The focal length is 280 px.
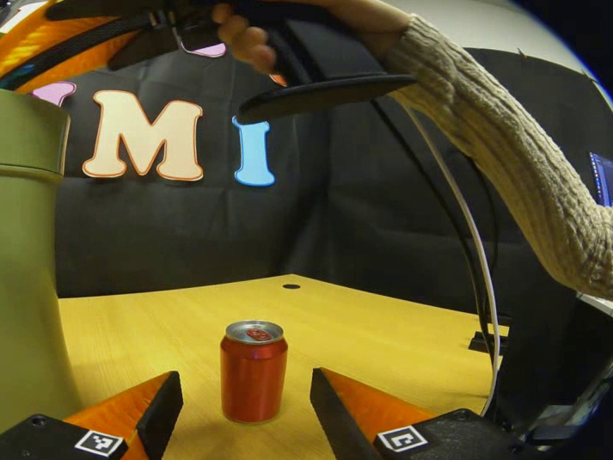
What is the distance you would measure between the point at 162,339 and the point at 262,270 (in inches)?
22.22

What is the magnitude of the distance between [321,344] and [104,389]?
33.3 cm

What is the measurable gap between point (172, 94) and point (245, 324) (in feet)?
2.506

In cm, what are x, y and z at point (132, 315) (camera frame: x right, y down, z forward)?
(-33.6, 19.2, 43.8)

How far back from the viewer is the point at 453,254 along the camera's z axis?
2.824 ft

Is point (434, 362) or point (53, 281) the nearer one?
point (53, 281)

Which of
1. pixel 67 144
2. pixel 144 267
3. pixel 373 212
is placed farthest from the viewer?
pixel 373 212

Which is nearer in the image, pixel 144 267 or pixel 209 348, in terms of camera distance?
pixel 209 348

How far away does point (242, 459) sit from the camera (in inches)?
5.54

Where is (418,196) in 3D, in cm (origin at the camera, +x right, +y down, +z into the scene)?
(40.7, -14.0, 93.3)

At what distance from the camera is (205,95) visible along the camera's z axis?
2.392ft

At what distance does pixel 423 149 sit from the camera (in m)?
0.933

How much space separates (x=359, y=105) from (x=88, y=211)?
3.503 feet

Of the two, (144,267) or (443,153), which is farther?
(443,153)

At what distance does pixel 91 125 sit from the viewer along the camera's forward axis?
1.555 ft

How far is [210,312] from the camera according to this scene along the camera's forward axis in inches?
20.97

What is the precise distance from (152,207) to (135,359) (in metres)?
0.470

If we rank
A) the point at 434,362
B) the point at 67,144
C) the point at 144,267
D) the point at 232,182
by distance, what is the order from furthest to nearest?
the point at 232,182 → the point at 144,267 → the point at 67,144 → the point at 434,362

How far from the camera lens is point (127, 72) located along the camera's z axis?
20.76 inches

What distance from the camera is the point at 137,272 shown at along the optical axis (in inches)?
23.35

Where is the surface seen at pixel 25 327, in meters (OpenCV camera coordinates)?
(-0.117, 0.046, 0.063)

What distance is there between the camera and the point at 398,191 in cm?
96.6

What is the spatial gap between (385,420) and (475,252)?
936 millimetres
